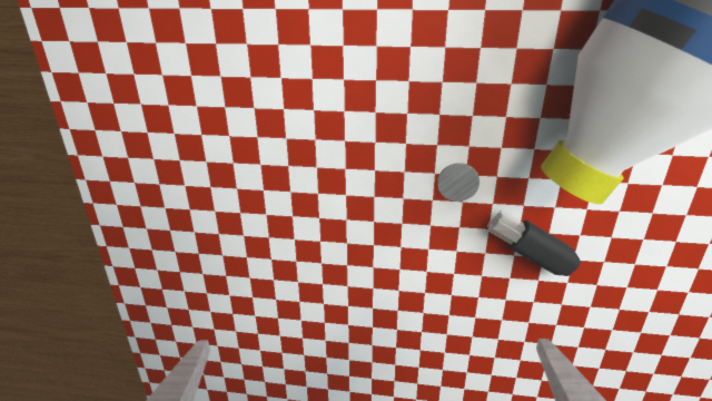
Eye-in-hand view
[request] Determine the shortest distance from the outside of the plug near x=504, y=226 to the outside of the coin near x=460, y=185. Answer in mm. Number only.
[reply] 16
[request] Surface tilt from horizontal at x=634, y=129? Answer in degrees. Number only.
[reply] 29
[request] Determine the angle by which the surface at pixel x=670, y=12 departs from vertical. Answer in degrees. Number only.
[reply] 46
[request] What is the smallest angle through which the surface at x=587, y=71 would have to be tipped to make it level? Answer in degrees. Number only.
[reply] 78
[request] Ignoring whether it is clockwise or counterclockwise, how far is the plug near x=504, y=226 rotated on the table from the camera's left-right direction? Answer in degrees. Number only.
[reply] 30
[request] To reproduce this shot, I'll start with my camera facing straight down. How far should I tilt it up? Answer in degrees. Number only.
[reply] 29
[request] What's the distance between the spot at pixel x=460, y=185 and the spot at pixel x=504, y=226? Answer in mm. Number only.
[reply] 31
